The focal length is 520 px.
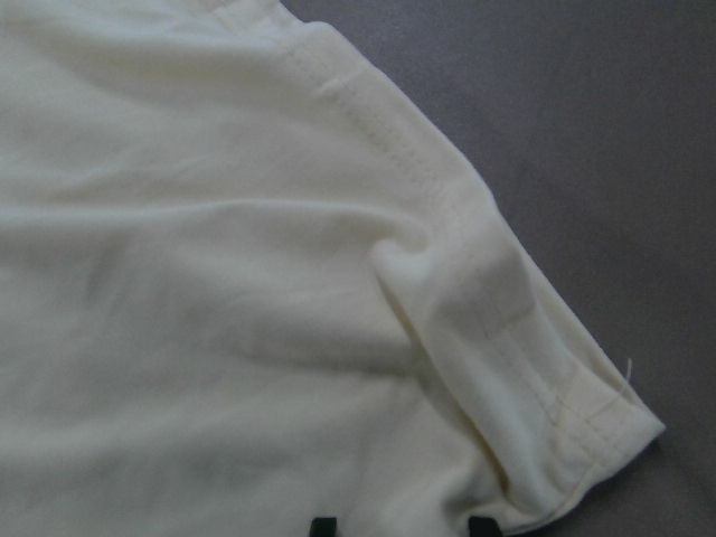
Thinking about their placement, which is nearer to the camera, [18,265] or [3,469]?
[3,469]

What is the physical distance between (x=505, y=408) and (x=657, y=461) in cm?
4.7

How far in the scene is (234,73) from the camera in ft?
0.669

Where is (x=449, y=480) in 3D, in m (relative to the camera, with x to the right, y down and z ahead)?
(0.026, 0.061, 0.149)

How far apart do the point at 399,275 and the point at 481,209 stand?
0.110ft

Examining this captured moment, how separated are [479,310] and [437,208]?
0.038 metres

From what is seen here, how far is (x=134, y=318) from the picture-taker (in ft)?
0.576

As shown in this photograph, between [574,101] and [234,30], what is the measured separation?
0.137 m

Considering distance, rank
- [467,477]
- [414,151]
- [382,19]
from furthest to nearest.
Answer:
[382,19] > [414,151] > [467,477]

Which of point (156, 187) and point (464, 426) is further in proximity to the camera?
point (156, 187)

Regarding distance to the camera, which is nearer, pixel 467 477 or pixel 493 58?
pixel 467 477

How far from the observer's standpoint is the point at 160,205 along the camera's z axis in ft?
0.623

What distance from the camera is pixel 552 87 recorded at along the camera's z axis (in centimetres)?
19.0

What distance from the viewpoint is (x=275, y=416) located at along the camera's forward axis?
0.160m

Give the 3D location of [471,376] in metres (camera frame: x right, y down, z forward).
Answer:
(0.033, 0.032, 0.151)

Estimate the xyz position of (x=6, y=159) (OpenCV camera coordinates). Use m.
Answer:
(-0.140, -0.043, 0.204)

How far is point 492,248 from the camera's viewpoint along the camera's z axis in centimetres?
15.7

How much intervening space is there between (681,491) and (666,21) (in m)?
0.162

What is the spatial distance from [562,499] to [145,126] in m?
0.194

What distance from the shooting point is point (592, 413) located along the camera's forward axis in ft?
0.490

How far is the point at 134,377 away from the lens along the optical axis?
0.559 ft

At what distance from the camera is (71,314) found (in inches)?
7.07

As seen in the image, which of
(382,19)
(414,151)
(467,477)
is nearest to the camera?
(467,477)
